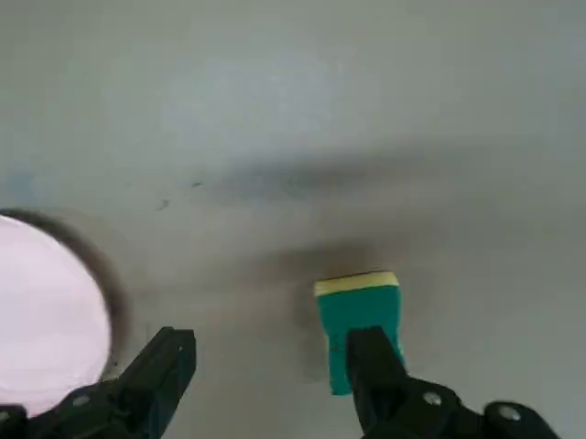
What's the depth to pixel [431, 87]?
(a) 277 millimeters (b) 132 millimeters
(a)
What's the depth to pixel [289, 288]?
(a) 319 millimeters (b) 512 millimeters
(a)
What's the depth to pixel [92, 197]?
(a) 65 millimeters (b) 140 millimeters (c) 302 millimeters
(c)
What's the depth to pixel [535, 63]?
(a) 272 millimeters (b) 568 millimeters
(a)
What's the depth to pixel [27, 112]?
(a) 132 millimeters (b) 286 millimeters
(b)
What's the depth to pixel [417, 37]?
(a) 584 millimeters (b) 1267 millimeters (c) 269 millimeters
(c)
